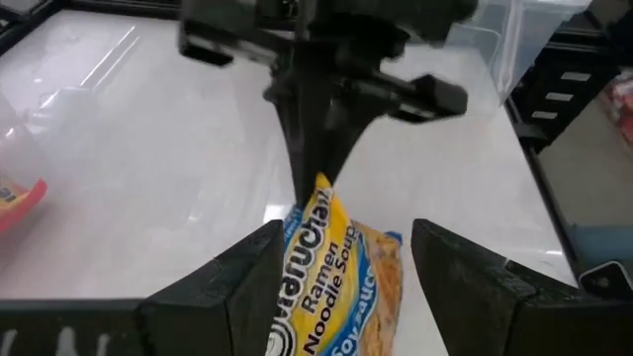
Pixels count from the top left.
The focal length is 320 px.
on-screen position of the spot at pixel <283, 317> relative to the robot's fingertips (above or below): below
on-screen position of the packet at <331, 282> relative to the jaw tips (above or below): below
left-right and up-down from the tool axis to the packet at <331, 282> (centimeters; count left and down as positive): +0.4, +5.0
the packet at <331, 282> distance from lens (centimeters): 16.5
